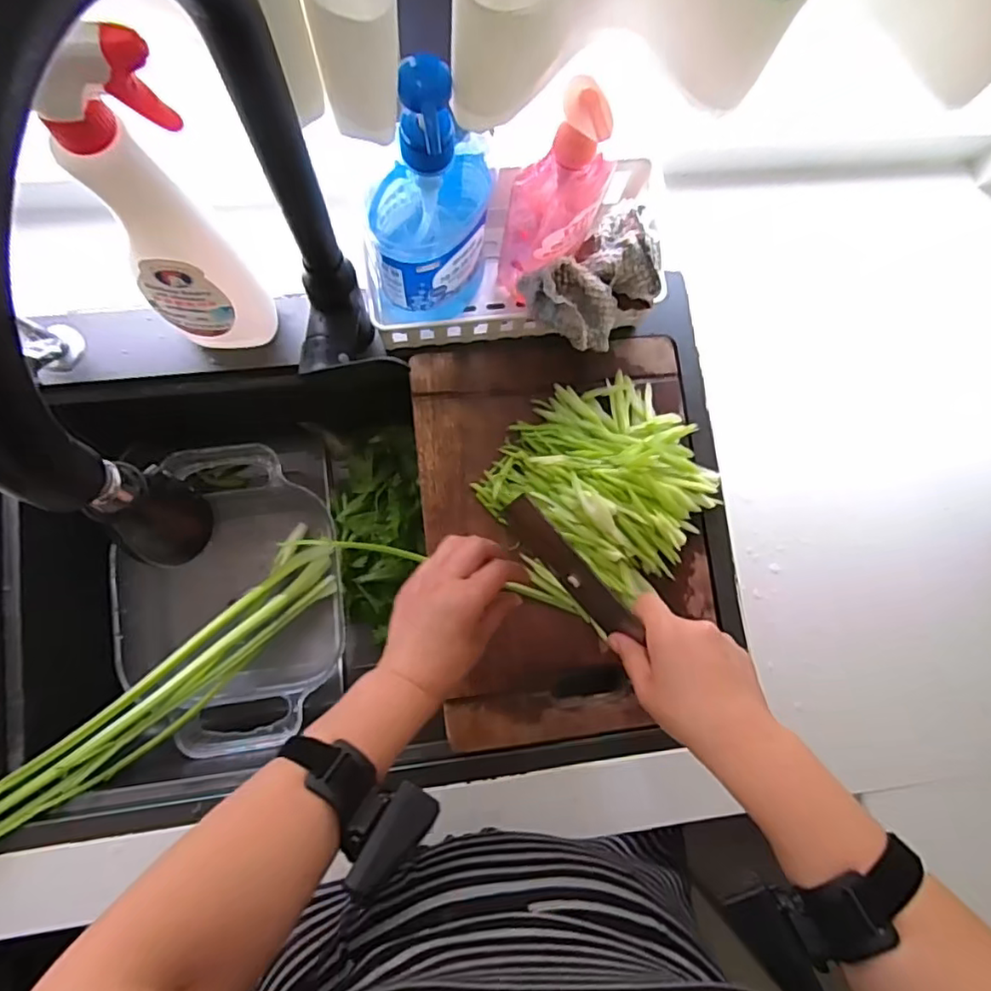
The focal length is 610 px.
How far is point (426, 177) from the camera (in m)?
0.431
